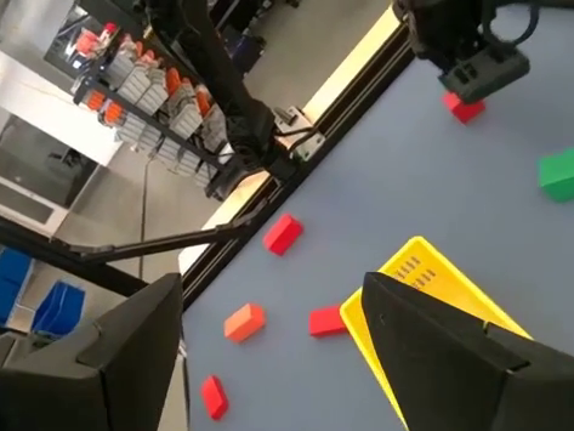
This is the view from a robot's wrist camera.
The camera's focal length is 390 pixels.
Operator: Suppose the gripper grabbed at its current spot and missed the green block seen at (566, 177); from the camera's view, was the miss to the right or left of the green block seen at (566, 177)?
Robot: Left.
Operator: If the camera pans steadily, which direction, right or left, makes the yellow tray seen at (418, 266) drop out of view soonest?
Robot: Left.
Operator: Should the operator aim the camera further left or right to frame the green block seen at (566, 177) in the middle?
Robot: Right.
Operator: To centre the yellow tray seen at (418, 266) in the next shot, should the wrist yaw right or left?
Robot: Right.
